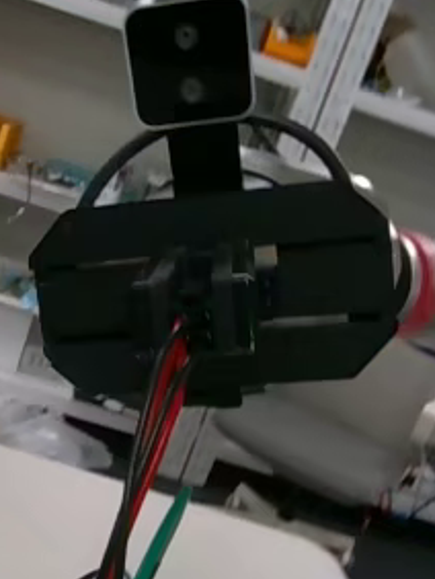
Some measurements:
Question: quick q: the spot at pixel x=284, y=220 under 0.37 m from the cam?
(1) Yes
(2) No
Answer: 1

Question: Distance of the spot at pixel x=68, y=64 from the lens?
(1) 9.91 m
(2) 6.58 m
(3) 2.90 m
(4) 4.37 m
Answer: 3

Question: How much distance separates the camera from the spot at pixel x=9, y=261?
(1) 2.80 m
(2) 4.14 m
Answer: 1

Question: What's the distance to the spot at pixel x=280, y=52 from the camera position?
(1) 2.67 m
(2) 0.34 m
(3) 1.35 m
(4) 0.68 m
Answer: 1

Question: camera to the spot at pixel x=421, y=569 distance pls
(1) 6.10 m
(2) 2.79 m
Answer: 2

Question: Report the depth value at the spot at pixel x=107, y=350.
(1) 0.27 m
(2) 0.13 m
(3) 0.07 m
Answer: 1

